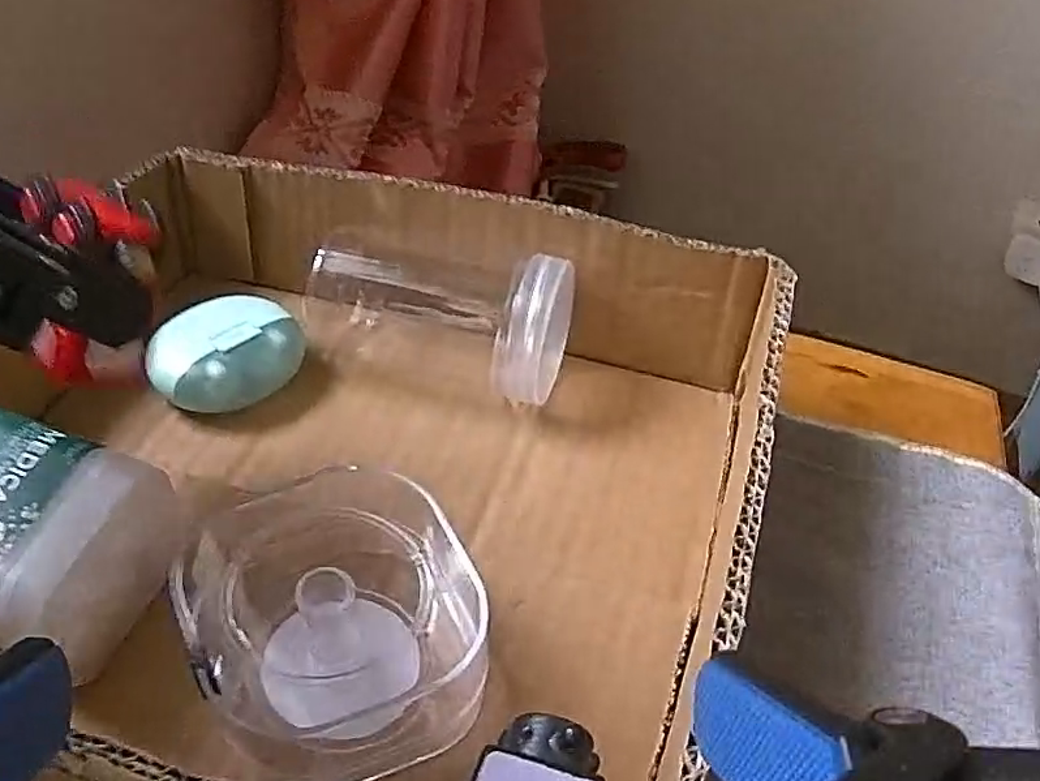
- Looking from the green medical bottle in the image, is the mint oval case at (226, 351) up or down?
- up
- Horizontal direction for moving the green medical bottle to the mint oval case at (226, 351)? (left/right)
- right
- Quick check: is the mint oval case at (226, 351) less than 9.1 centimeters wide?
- yes
